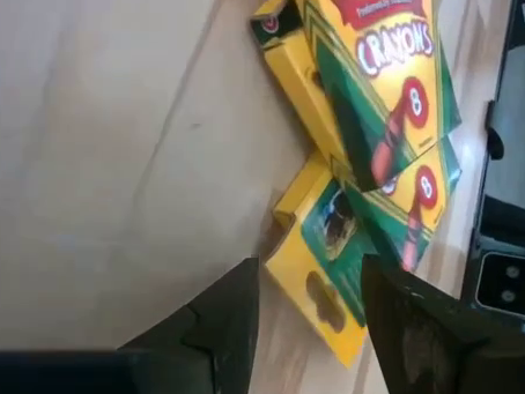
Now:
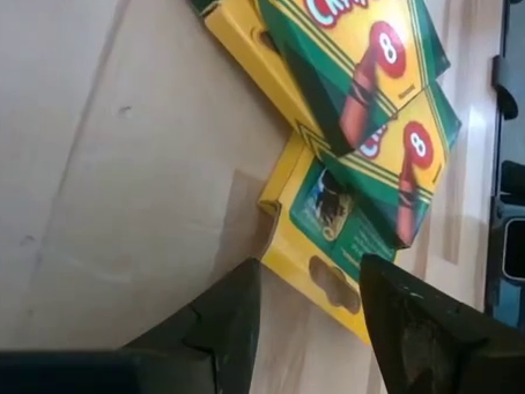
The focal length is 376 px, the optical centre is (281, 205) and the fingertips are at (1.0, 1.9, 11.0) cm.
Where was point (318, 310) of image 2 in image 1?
[308, 323]
